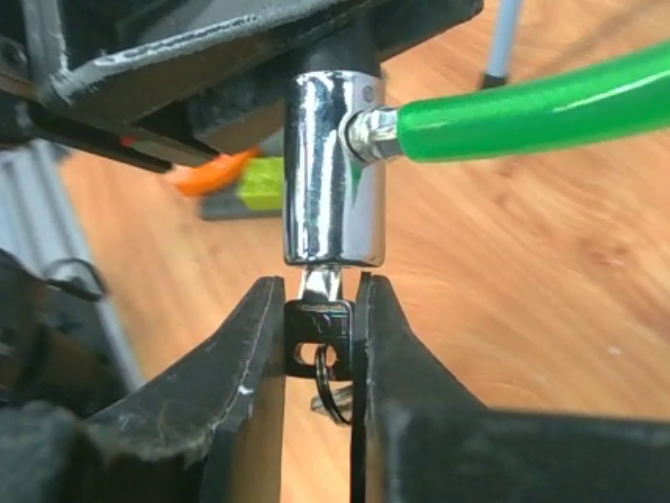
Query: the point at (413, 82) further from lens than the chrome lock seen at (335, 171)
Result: Yes.
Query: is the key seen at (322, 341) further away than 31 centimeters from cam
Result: No.
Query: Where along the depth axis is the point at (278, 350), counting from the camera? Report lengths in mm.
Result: 116 millimeters.
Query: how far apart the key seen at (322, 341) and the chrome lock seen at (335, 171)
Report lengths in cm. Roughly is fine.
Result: 3 centimeters.
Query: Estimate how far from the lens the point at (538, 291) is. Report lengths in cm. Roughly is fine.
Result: 38 centimeters.
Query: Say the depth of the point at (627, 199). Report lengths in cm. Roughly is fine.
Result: 38 centimeters.
